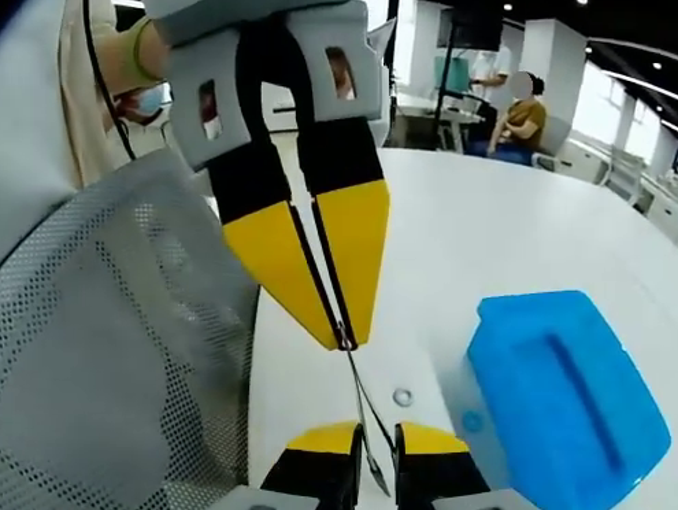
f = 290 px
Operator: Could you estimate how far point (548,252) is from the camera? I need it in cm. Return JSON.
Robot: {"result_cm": 33.0}
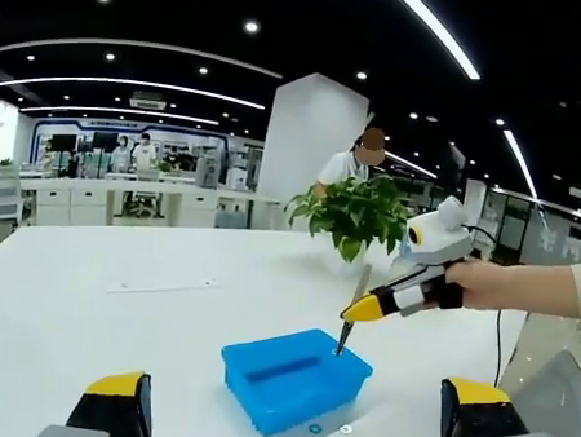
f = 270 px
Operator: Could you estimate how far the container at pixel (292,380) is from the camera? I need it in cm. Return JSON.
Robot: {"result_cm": 32.8}
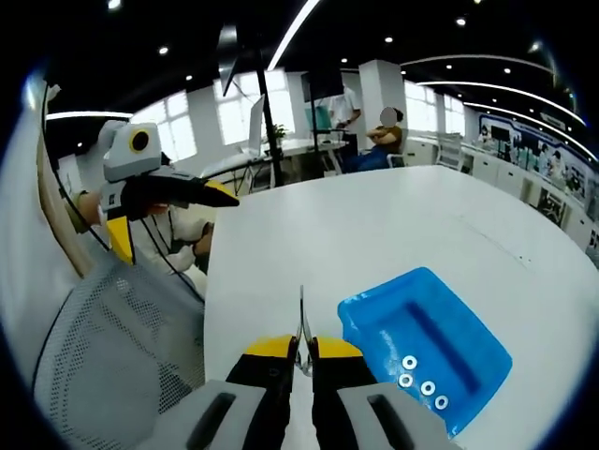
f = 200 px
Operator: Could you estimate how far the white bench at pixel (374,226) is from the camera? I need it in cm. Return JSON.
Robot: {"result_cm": 39.0}
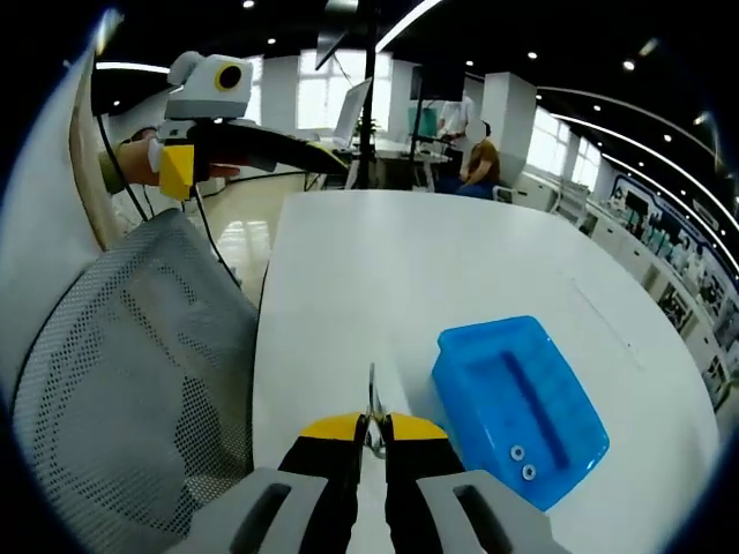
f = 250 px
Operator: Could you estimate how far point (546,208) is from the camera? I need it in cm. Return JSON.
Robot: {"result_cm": 219.4}
